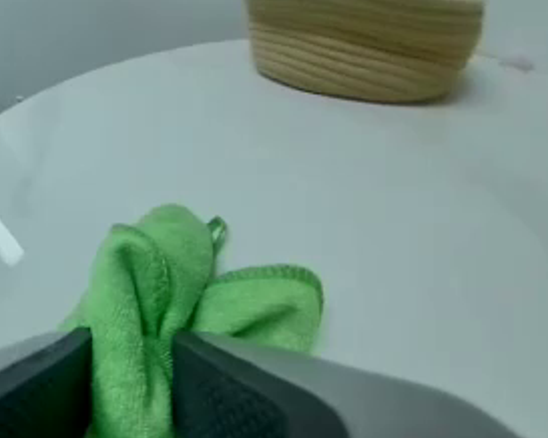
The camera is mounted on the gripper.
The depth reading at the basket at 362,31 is 21 centimeters.
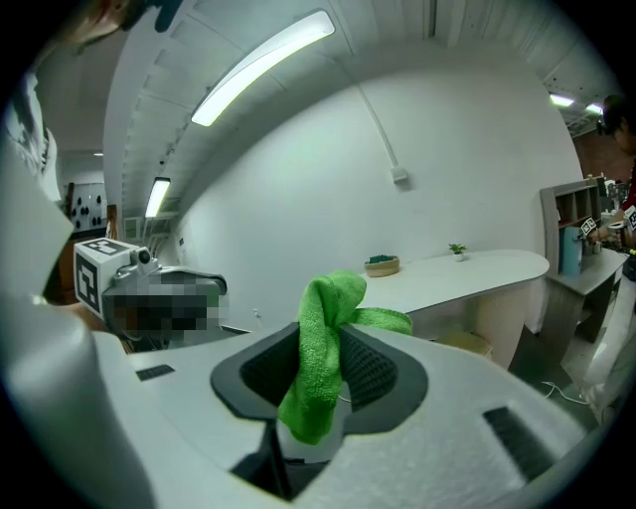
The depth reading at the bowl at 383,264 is 84 centimeters.
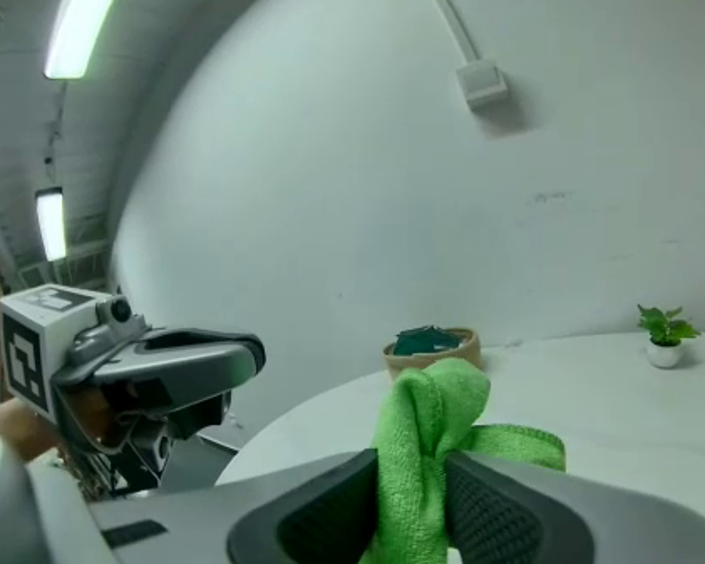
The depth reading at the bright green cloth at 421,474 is 8 centimeters.
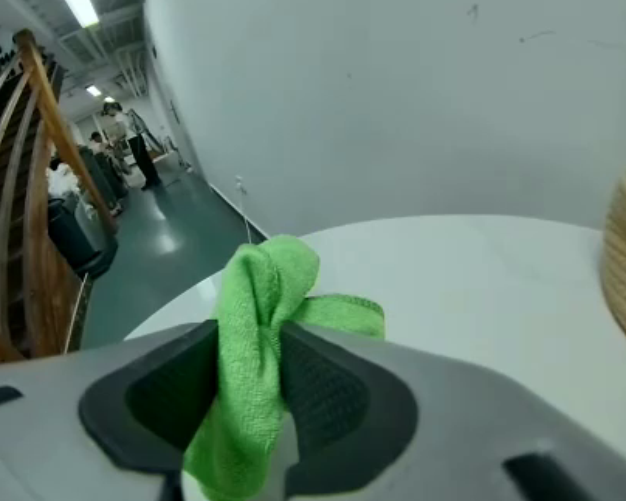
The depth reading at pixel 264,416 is 10 centimeters.
